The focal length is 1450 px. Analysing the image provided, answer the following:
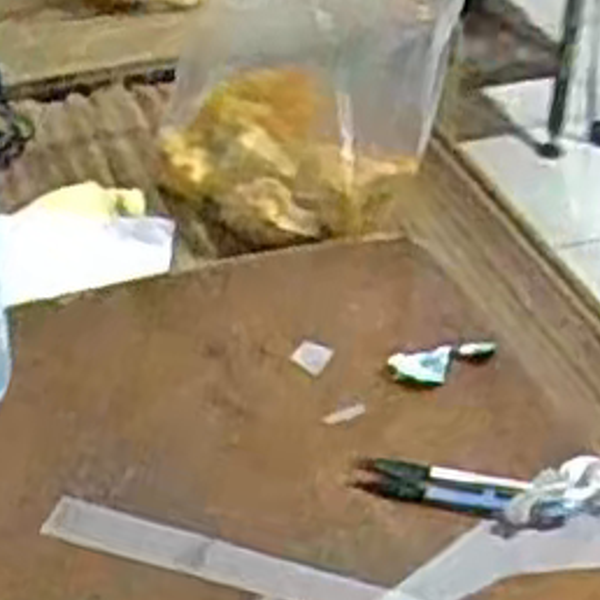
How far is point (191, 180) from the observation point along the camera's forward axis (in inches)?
41.43

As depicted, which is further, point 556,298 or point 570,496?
point 556,298

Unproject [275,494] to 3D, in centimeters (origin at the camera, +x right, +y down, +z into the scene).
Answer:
(-1.4, 10.8, 80.6)

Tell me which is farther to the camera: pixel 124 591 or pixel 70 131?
pixel 70 131

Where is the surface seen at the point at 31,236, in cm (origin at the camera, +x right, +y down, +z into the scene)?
(-18.9, -4.5, 101.1)

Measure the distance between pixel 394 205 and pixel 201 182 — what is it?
14.2 centimetres

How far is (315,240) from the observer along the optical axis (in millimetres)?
1006

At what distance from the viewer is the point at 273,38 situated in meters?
1.060

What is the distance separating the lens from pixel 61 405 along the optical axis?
2.799ft

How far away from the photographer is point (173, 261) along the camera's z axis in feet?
3.406

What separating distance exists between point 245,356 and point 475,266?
196mm

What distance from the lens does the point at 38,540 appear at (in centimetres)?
77.9

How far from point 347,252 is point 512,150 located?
1799mm

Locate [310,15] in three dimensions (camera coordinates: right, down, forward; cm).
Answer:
(0.7, -20.2, 103.8)

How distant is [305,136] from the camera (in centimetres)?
104.5

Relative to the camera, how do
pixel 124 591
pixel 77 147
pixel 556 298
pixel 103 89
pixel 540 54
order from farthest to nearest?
pixel 540 54, pixel 103 89, pixel 77 147, pixel 556 298, pixel 124 591

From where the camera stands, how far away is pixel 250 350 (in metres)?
0.898

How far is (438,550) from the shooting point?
771 mm

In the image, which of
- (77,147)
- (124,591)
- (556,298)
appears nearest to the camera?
(124,591)

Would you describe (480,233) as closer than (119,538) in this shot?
No

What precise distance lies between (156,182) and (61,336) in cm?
20.3

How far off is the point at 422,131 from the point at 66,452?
418 millimetres

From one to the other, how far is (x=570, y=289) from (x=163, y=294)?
278 millimetres
